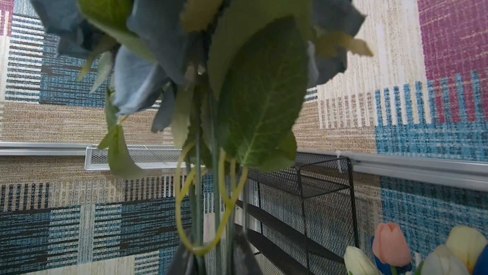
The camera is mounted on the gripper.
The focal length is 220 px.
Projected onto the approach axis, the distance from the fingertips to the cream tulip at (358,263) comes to 4.0 in.
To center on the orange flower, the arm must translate right.
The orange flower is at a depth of 9.5 in.
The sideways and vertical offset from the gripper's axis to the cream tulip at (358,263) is 7.2 in right and 7.3 in down.
